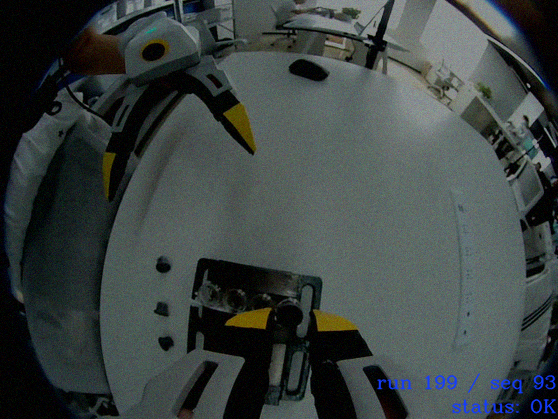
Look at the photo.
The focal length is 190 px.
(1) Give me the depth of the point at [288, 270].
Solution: 19 cm
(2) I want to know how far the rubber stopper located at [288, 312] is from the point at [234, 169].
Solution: 19 cm
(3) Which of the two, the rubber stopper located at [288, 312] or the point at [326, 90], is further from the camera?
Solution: the point at [326, 90]
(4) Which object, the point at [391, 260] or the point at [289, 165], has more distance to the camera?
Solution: the point at [289, 165]
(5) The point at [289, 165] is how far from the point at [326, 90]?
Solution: 23 cm
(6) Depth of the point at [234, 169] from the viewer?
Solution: 23 cm
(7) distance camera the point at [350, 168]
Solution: 24 cm
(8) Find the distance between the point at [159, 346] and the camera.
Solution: 15 cm
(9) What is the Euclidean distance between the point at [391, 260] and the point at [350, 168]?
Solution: 14 cm
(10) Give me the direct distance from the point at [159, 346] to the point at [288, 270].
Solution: 19 cm
